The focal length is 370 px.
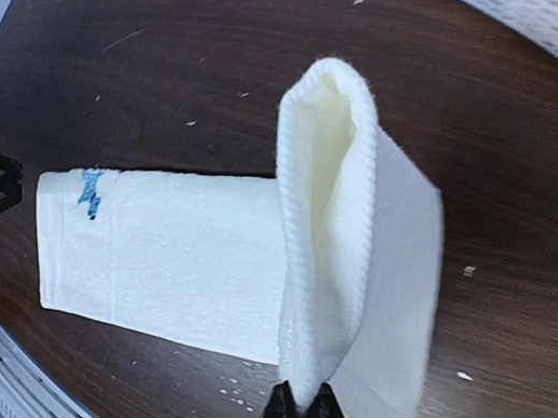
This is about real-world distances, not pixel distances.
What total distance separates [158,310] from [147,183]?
10.0 cm

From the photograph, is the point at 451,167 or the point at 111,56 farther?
the point at 111,56

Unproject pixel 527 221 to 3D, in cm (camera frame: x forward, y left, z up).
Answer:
(19.1, -15.4, -0.9)

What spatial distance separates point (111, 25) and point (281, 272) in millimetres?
307

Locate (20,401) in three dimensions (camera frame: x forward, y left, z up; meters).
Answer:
(0.326, 0.316, -0.233)

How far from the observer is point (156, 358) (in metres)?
0.267

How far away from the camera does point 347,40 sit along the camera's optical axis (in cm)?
24.1

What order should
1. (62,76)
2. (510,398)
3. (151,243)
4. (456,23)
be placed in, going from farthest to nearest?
(62,76) → (151,243) → (456,23) → (510,398)

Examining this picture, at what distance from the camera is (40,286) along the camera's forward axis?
0.308 metres

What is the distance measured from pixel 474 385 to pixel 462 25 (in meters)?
0.244

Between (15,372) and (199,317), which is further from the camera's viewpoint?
(15,372)

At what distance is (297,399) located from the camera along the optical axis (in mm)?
81

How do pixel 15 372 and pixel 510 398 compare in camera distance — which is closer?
pixel 510 398

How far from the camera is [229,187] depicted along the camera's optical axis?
0.256 metres

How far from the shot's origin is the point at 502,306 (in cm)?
19.2

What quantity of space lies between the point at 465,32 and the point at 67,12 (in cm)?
44.2

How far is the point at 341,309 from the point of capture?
8.5 centimetres

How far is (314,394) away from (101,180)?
0.281 meters

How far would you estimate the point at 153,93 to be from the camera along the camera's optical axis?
0.960ft

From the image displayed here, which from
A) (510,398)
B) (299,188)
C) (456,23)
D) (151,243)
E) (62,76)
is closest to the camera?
(299,188)

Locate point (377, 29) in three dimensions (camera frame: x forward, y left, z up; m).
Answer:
(0.234, -0.070, 0.128)

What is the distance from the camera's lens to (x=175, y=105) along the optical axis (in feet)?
0.927

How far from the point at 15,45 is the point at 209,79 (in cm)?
37.7
